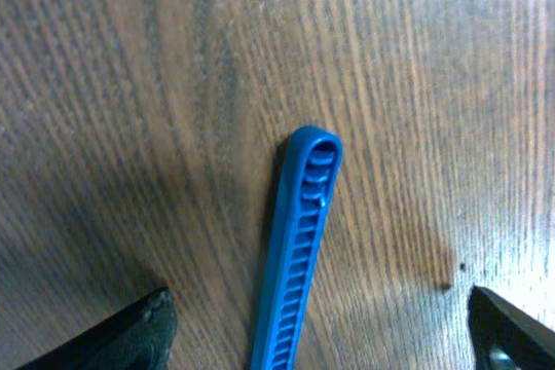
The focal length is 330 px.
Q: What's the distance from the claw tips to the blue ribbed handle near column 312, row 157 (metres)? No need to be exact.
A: About 0.05 metres.
